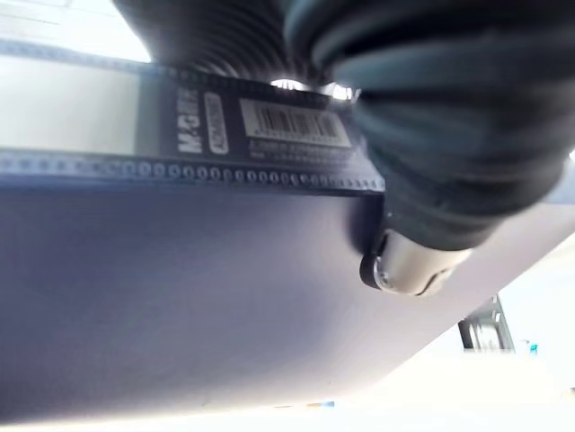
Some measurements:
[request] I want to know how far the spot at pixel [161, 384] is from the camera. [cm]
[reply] Around 13.7 centimeters.
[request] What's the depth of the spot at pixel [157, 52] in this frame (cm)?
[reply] Roughly 7.0 centimeters from the viewpoint.
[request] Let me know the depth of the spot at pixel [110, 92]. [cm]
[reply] Around 6.4 centimeters.
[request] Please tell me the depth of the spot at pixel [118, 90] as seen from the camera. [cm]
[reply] Close to 6.5 centimeters.
